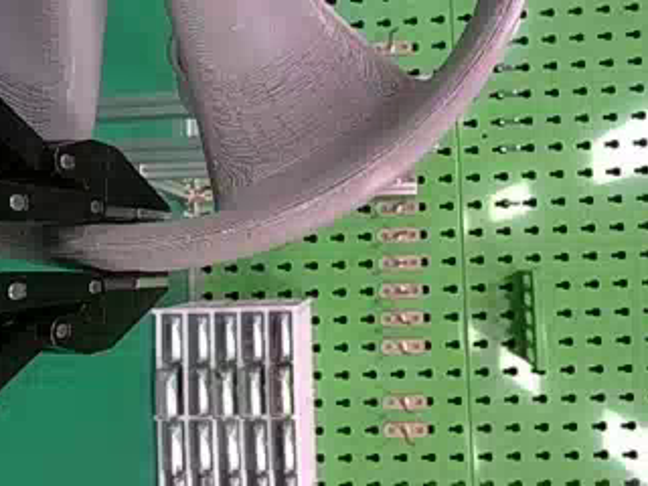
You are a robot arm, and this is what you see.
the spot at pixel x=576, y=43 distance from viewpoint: 771 millimetres
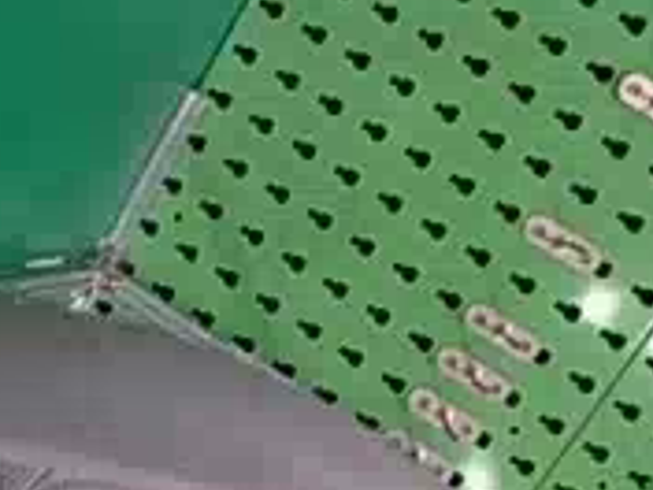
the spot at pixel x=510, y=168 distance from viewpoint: 791 millimetres
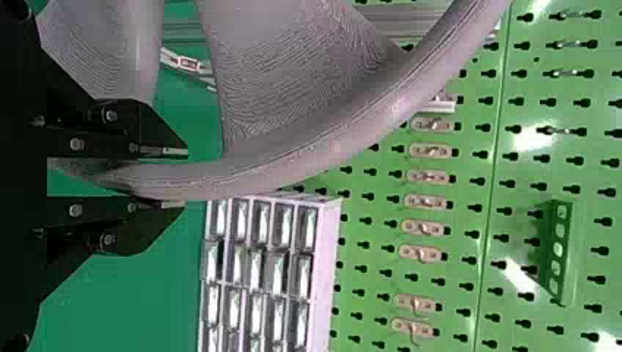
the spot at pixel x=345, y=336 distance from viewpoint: 659 millimetres
